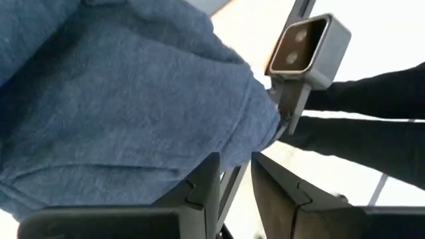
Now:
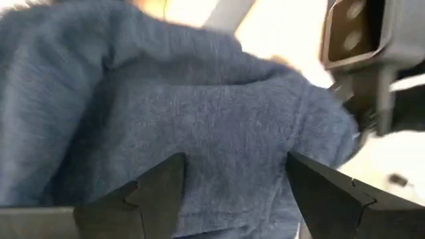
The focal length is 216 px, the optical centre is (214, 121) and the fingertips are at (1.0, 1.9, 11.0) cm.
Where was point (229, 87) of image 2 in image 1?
[194, 55]
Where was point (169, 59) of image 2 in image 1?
[148, 16]
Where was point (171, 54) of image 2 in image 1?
[151, 13]
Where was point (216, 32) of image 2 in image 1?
[196, 8]
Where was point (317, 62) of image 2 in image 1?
[262, 68]
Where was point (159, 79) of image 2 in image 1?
[134, 30]
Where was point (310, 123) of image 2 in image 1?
[253, 103]
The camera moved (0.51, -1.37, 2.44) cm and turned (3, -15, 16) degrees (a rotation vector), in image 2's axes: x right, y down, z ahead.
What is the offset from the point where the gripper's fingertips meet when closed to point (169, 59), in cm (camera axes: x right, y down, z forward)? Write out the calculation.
In image 1: (148, 16)
Lens distortion: small
Corrected for the turn = (148, 16) rotated by (-3, 15, -16) degrees = (184, 48)
Parallax in x = 184 - 169 = 15 px
Pixels from centre = 184 - 214 = -30 px
Depth = (focal length * move right - pixels from centre * move ahead) / parallax = (216 * 0.51 - (-30) * 2.44) / 15 = (110.16 - (-73.2)) / 15 = 183.36 / 15 = 12.2 cm
Right of the camera = (x - centre x) * depth / focal length = (169 - 214) * 12.2 / 216 = -2.5 cm
Down from the camera = (y - centre y) * depth / focal length = (59 - 121) * 12.2 / 216 = -3.5 cm
Offset = (right, down, depth) - fingertips = (-2.5, -3.5, 12.2) - (1.0, 1.9, 11.0) = (-3.5, -5.4, 1.2) cm
Between the fingers? no
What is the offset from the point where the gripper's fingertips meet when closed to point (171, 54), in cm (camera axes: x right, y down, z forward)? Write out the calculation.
In image 1: (151, 13)
Lens distortion: small
Corrected for the turn = (151, 13) rotated by (-3, 15, -16) degrees = (186, 44)
Parallax in x = 186 - 171 = 15 px
Pixels from centre = 186 - 214 = -28 px
Depth = (focal length * move right - pixels from centre * move ahead) / parallax = (216 * 0.51 - (-28) * 2.44) / 15 = (110.16 - (-68.32)) / 15 = 178.48 / 15 = 11.9 cm
Right of the camera = (x - centre x) * depth / focal length = (171 - 214) * 11.9 / 216 = -2.4 cm
Down from the camera = (y - centre y) * depth / focal length = (54 - 121) * 11.9 / 216 = -3.7 cm
Offset = (right, down, depth) - fingertips = (-2.4, -3.7, 11.9) - (1.0, 1.9, 11.0) = (-3.4, -5.6, 0.9) cm
Between the fingers? no
